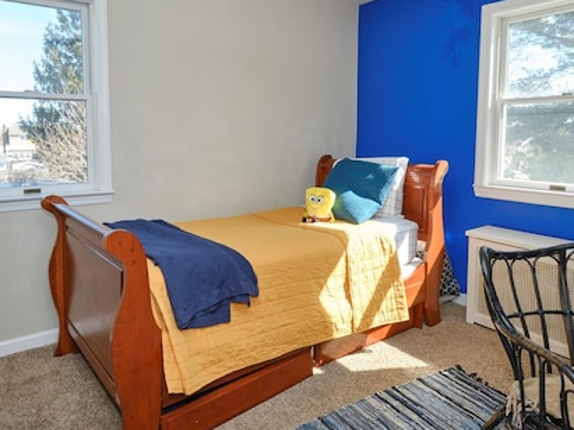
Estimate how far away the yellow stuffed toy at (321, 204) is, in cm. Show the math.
Endpoints: (319, 186), (319, 222)
Physical size ≈ 24.6 cm
Size in the image = 222 − 186 = 36 px
Focal length ≈ 420 px
Depth = focal length × physical size / size in the image = 420 × 24.6 / 36 = 287.0 cm
